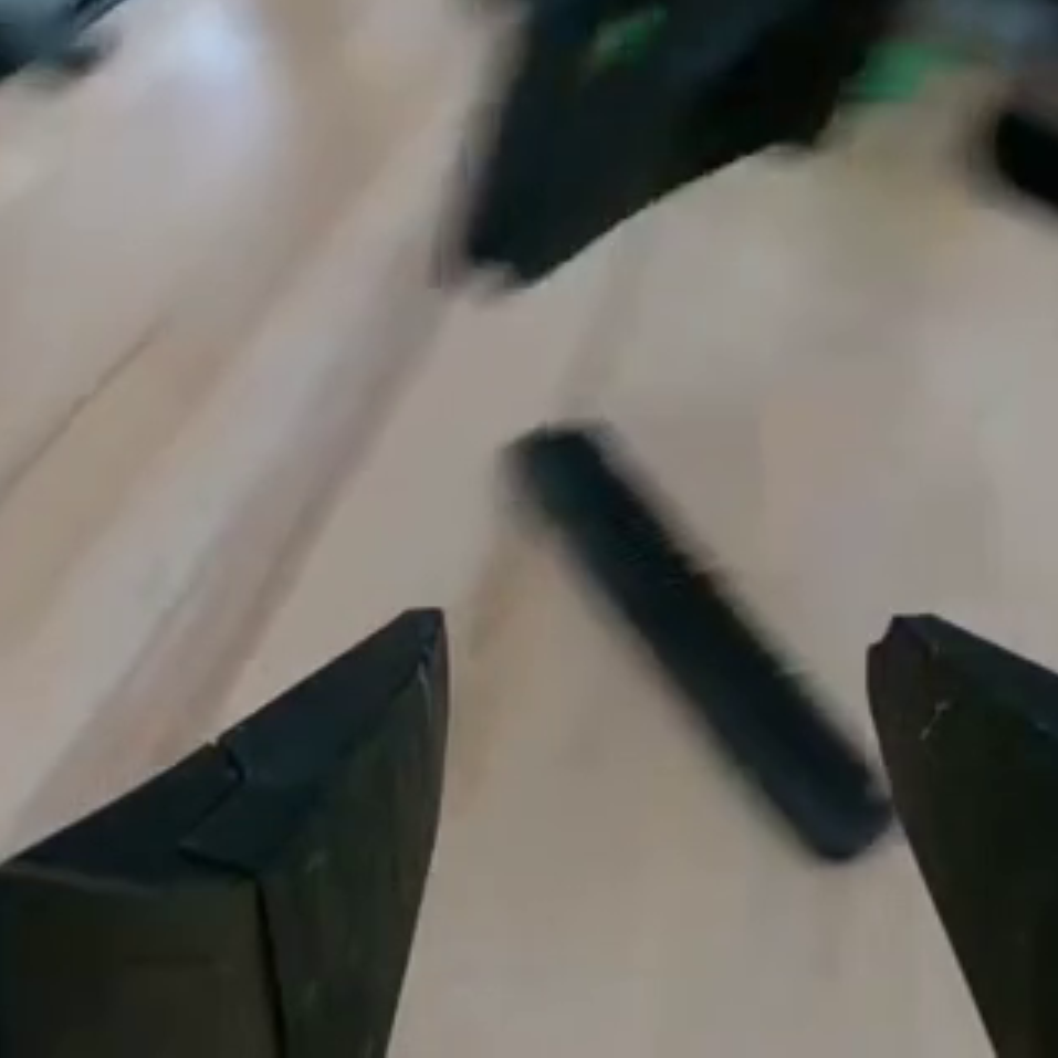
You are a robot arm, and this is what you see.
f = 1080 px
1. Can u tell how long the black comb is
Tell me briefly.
12.9 cm, roughly.
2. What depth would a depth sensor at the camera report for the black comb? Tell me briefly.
It's 23.8 cm away.
